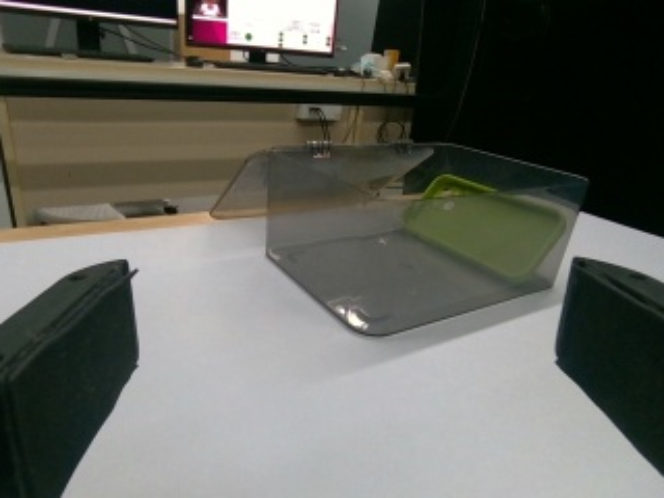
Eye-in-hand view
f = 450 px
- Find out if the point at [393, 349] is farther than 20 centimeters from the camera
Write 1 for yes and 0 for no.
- 1
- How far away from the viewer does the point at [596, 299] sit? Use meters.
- 0.088 meters.
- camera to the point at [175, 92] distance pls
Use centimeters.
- 107.2 centimeters.
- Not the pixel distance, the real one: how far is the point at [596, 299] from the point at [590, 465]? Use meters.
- 0.184 meters.
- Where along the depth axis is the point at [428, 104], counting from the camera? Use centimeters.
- 158.2 centimeters.
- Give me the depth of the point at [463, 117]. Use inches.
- 61.7 inches.
